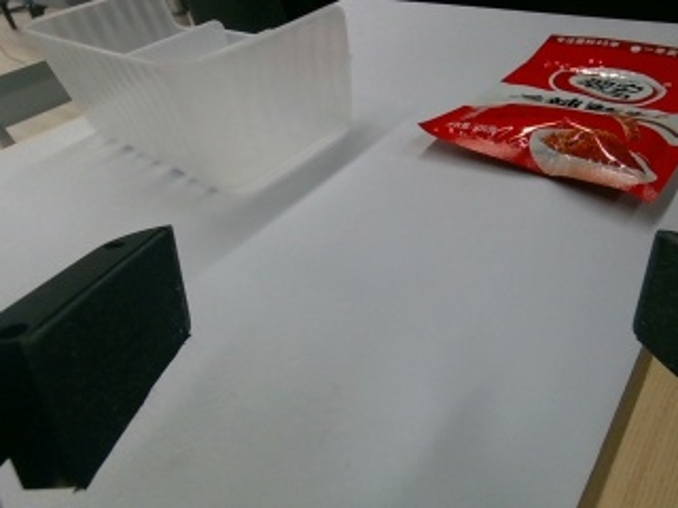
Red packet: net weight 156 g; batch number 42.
Between the spot at (596, 337) and the spot at (617, 233), what's closest to the camera?
Answer:
the spot at (596, 337)
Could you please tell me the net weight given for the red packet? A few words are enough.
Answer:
156 g
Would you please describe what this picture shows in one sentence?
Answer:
Two dark gripper fingers are held apart over a white surface, with a translucent ribbed plastic container and a shiny red packet with printed writing lying beyond them.
How much distance separates the camera from the container near (206, 85) in cm?
Answer:
25.9 centimeters
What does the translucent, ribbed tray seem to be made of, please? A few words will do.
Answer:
Translucent plastic
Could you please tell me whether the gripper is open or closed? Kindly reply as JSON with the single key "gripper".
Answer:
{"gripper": "open"}
what is distance of the packet near (594, 113) to the camera
Report lengths in cm.
Answer:
28.8 centimeters
Tell me the distance from the camera to the spot at (581, 130). Report lengths in cm.
Answer:
26.8 centimeters
